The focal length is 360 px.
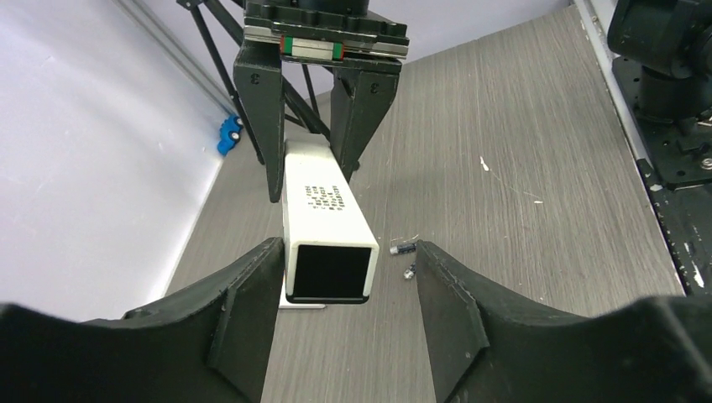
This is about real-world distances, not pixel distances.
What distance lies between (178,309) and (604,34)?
24.32 inches

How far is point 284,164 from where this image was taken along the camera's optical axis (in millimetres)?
186

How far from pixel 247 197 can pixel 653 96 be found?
23.91 inches

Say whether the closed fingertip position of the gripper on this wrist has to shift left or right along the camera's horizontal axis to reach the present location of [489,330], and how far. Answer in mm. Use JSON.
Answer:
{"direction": "right", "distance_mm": 28}

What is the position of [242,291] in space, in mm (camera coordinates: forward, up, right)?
(94, -23, -29)

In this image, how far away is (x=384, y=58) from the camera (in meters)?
0.186

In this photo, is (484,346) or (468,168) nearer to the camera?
(484,346)

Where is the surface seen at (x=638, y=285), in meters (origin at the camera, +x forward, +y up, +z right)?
(0.316, -0.074, 0.248)

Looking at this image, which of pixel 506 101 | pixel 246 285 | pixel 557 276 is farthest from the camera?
pixel 506 101

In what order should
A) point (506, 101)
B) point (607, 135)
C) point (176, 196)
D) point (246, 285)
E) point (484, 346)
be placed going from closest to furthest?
point (484, 346) < point (246, 285) < point (607, 135) < point (506, 101) < point (176, 196)

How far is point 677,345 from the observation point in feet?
0.108

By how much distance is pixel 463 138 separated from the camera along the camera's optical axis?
510 millimetres

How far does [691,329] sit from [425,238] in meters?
0.420

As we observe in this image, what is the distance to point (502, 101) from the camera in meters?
0.517

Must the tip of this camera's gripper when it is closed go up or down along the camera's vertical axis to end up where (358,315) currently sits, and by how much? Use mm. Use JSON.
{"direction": "down", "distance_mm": 116}

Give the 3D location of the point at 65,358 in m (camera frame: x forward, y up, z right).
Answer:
(0.041, -0.018, -0.033)

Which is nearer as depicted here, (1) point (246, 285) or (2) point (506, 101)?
(1) point (246, 285)

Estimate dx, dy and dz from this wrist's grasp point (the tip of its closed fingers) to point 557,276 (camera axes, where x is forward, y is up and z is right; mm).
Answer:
(202, -54, 200)

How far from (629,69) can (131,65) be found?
81.5 cm

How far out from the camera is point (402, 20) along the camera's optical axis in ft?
2.103

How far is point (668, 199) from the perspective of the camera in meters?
0.342

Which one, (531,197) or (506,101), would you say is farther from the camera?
(506,101)

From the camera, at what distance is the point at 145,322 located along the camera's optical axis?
63 mm

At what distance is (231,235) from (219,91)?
388 millimetres

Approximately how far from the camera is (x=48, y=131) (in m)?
0.561

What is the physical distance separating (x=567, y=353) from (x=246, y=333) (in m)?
0.077

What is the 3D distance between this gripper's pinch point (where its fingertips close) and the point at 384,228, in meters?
0.341
